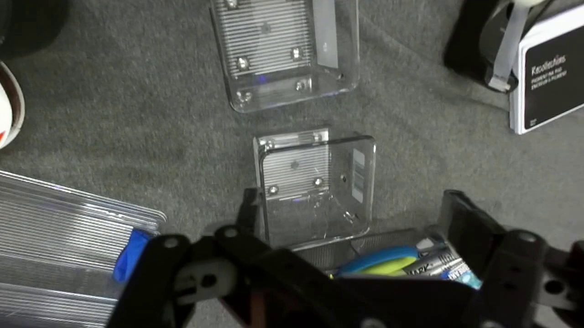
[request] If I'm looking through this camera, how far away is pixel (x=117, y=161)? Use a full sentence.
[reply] Pixel (x=117, y=161) has a depth from the camera of 308 mm.
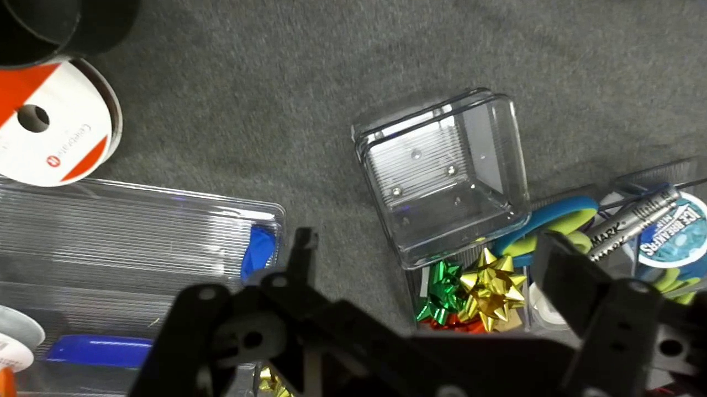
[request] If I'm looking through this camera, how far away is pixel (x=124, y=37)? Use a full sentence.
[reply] Pixel (x=124, y=37) has a depth from the camera of 291 mm.
